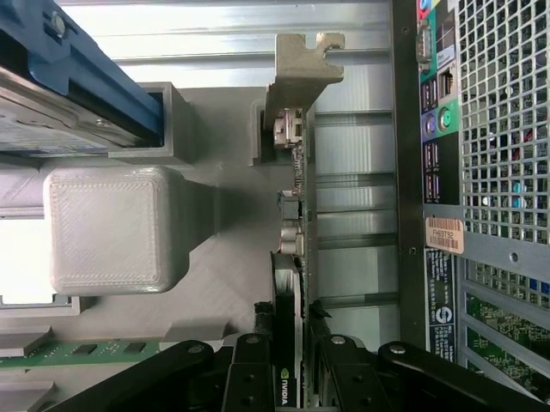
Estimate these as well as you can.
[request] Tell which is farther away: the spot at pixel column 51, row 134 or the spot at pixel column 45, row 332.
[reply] The spot at pixel column 45, row 332
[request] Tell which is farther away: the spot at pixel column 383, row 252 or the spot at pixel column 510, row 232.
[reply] The spot at pixel column 383, row 252
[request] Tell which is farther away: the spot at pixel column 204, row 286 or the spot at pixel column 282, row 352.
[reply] The spot at pixel column 204, row 286
